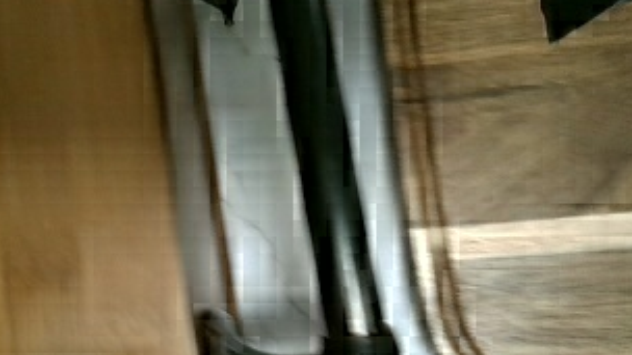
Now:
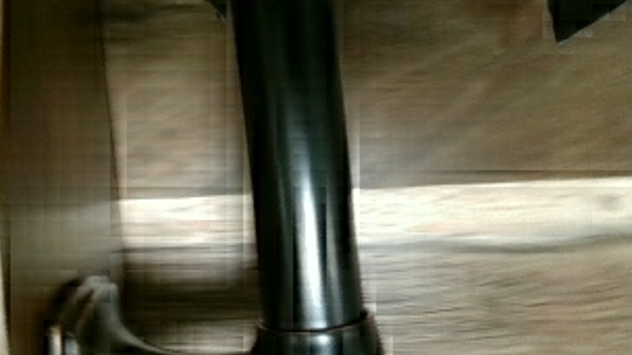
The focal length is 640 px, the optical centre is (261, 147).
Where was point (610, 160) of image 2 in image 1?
out of view
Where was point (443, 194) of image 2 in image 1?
out of view
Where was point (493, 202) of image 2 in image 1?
out of view
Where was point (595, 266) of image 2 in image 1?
out of view
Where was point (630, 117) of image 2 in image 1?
out of view
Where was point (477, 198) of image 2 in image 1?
out of view
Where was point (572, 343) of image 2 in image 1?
out of view
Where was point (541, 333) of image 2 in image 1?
out of view
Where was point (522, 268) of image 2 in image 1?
out of view
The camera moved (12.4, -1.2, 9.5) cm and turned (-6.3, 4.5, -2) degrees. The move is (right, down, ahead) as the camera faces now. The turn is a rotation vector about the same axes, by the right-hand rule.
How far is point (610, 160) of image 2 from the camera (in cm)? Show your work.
Match in image 1: out of view, so can't triangulate
Depth by eye ≈ 19.8 cm
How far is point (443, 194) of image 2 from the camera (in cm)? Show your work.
Match in image 1: out of view, so can't triangulate
Depth by eye ≈ 19.6 cm
